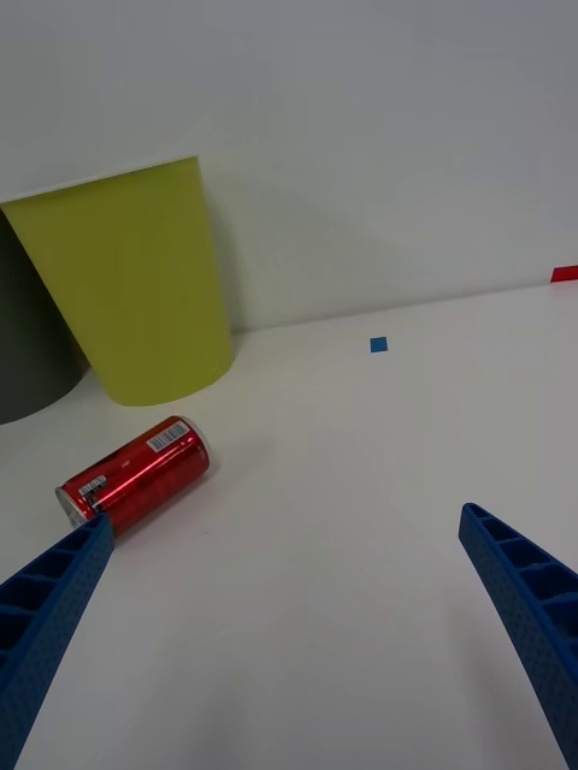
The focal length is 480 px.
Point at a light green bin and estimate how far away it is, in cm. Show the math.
Position in the image: (139, 283)
Edge pixels: (98, 180), (153, 405)
Size in pixels = √((153 − 98)² + (405 − 180)²) = 232 px
Real size ≈ 22.8 cm
Distance = focal length × real size / size in pixels = 480 × 22.8 / 232 = 47.2 cm
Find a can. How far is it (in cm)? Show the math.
Position in the image: (134, 472)
Edge pixels: (117, 450), (155, 510)
Size in pixels = √((155 − 117)² + (510 − 450)²) = 71 px
Real size ≈ 5.1 cm
Distance = focal length × real size / size in pixels = 480 × 5.1 / 71 = 34.5 cm
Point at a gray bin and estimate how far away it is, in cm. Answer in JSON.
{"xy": [29, 349], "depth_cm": 53.7}
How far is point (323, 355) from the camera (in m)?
0.540
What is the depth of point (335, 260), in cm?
60.0
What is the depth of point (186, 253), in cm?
45.9
